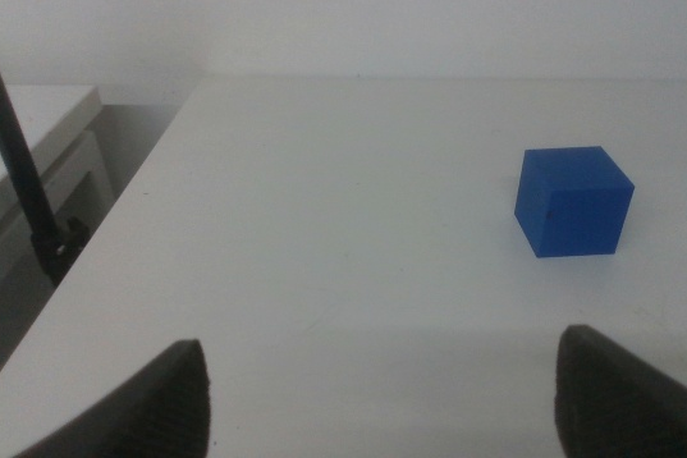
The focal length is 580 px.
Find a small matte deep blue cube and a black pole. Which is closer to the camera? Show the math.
Small matte deep blue cube: pixel (577, 188), depth ≈ 33.6 cm
Black pole: pixel (56, 246), depth ≈ 48.0 cm
Comparison: 33.6 < 48.0
Closer to the camera: small matte deep blue cube
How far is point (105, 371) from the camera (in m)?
0.296
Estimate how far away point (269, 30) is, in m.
0.598
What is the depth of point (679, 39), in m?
0.581
